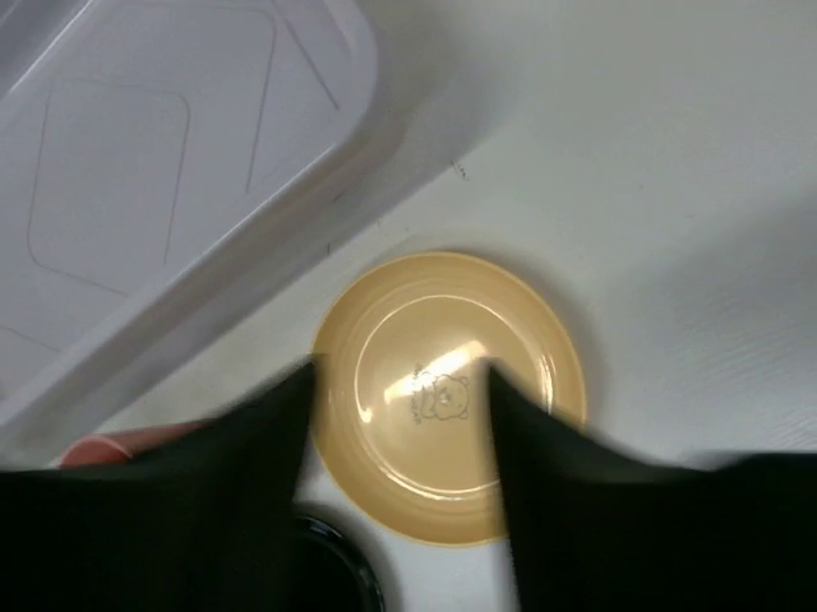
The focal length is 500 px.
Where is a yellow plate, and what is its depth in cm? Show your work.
Pixel: (401, 423)
Edge pixels: (356, 504), (519, 280)
Apparent size = √((519 - 356)² + (504 - 280)²) = 277 px
True size ≈ 19.7 cm
Distance = focal length · true size / apparent size = 500 · 19.7 / 277 = 35.6 cm
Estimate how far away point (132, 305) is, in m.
0.317
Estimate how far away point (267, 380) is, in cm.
41.3
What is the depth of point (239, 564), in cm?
7.6
